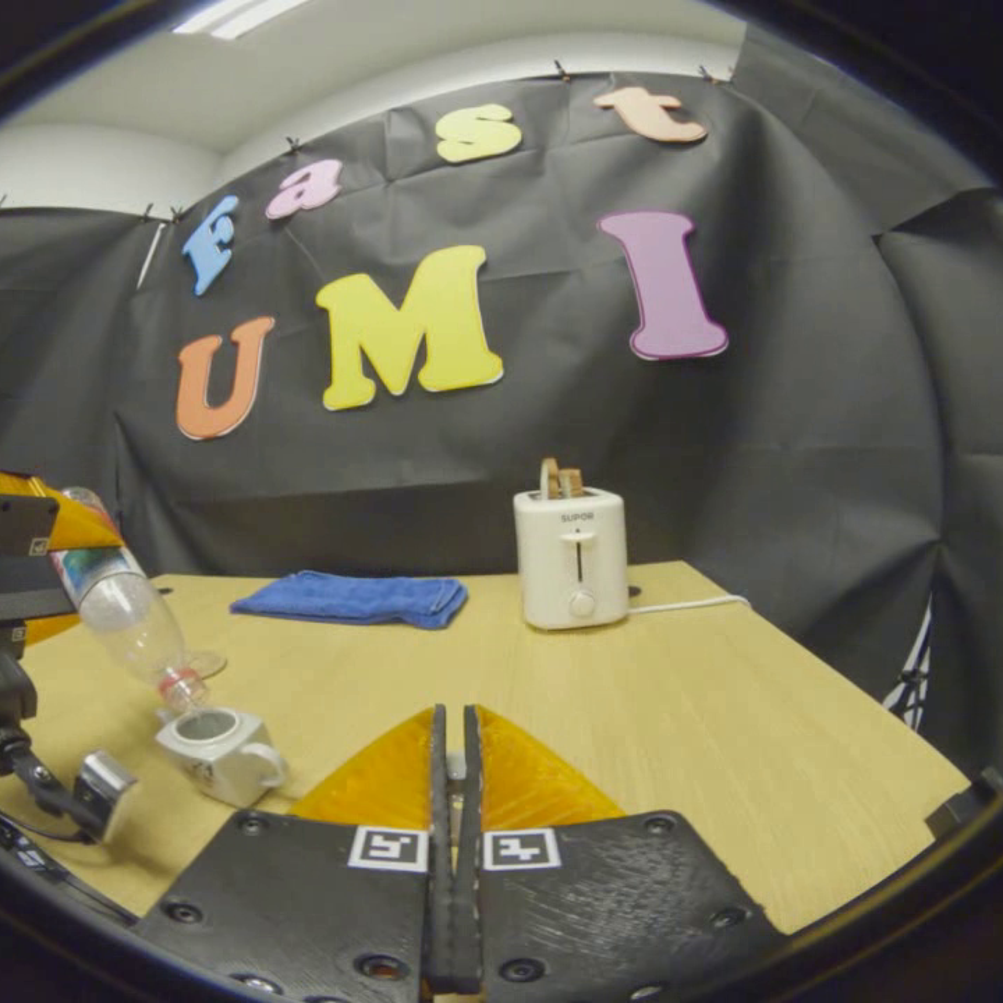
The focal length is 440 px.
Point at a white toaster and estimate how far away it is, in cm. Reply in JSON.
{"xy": [566, 527], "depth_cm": 46.9}
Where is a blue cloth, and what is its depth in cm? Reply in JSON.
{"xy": [319, 596], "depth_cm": 64.7}
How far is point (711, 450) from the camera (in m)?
0.600
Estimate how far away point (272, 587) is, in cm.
71.8
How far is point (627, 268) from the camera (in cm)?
56.7
